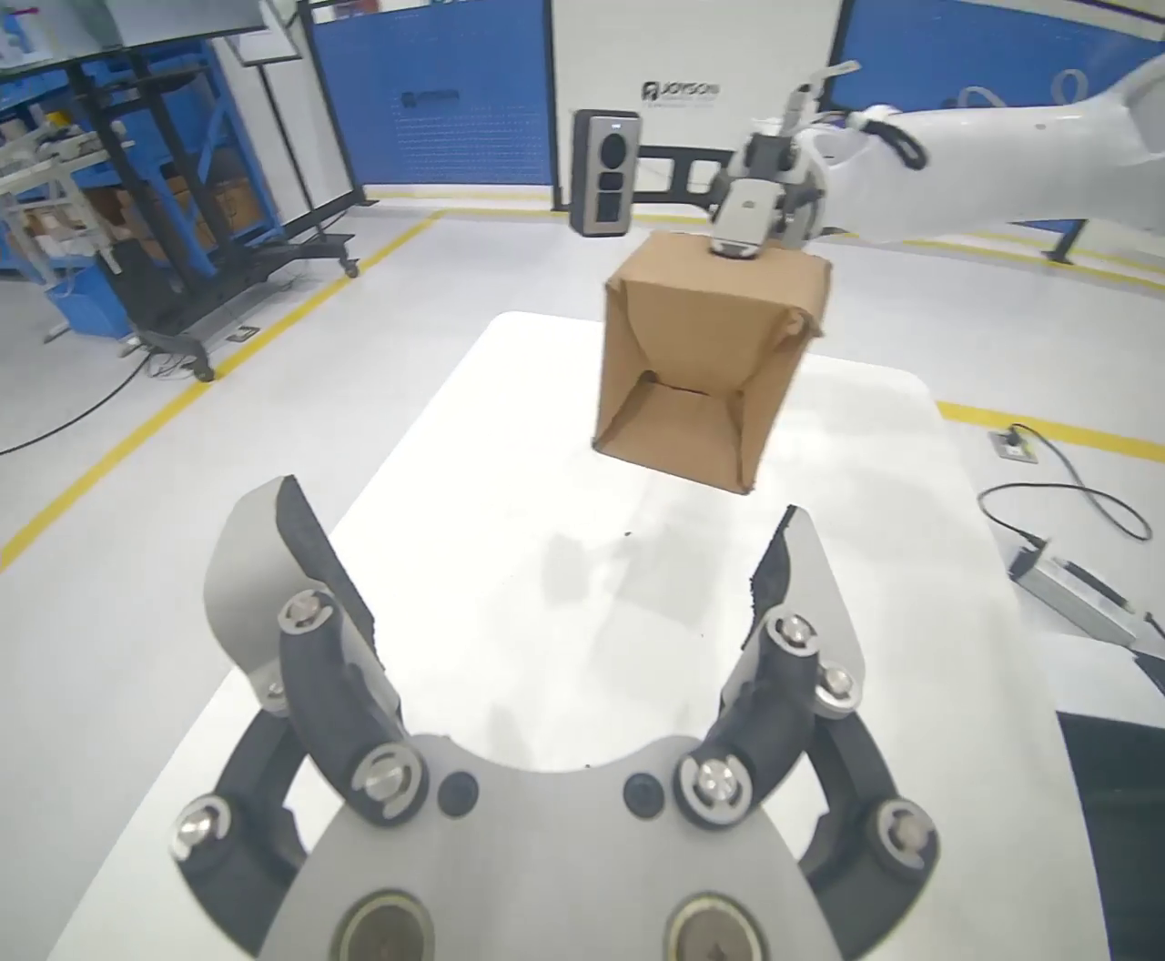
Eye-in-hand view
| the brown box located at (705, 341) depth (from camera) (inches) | 6.6 |
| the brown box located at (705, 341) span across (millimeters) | 73 |
